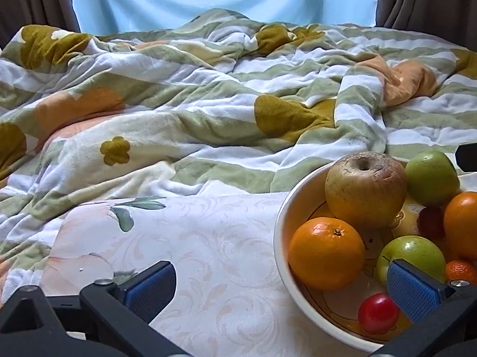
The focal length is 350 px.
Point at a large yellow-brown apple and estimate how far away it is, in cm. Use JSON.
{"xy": [365, 186], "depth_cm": 26.5}
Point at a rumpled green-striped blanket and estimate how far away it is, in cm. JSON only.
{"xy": [188, 93], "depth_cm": 77.9}
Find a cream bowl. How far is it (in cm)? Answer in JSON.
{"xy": [281, 232], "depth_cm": 27.0}
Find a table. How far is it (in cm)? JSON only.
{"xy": [198, 246], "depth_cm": 30.2}
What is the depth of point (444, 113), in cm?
77.6
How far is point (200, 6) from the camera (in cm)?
126.8
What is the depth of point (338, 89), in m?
0.805
